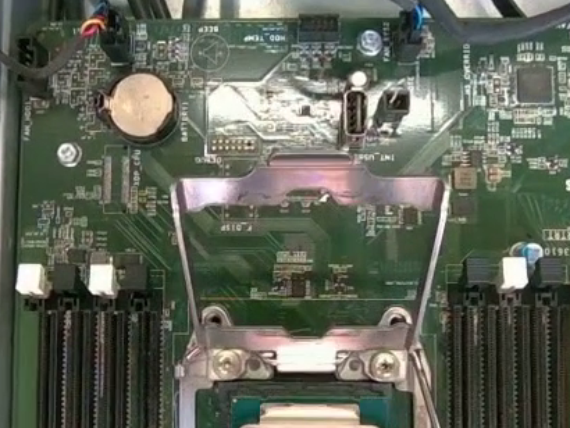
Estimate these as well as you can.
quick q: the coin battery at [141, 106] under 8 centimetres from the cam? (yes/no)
No.
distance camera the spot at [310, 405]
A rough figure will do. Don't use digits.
Sixteen centimetres.
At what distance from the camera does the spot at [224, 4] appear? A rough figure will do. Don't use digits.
Twenty centimetres.
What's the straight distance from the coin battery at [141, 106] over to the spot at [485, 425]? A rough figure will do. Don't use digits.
Fourteen centimetres.
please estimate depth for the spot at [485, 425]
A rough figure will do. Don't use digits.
Sixteen centimetres.
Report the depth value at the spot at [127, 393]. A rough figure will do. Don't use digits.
Sixteen centimetres.
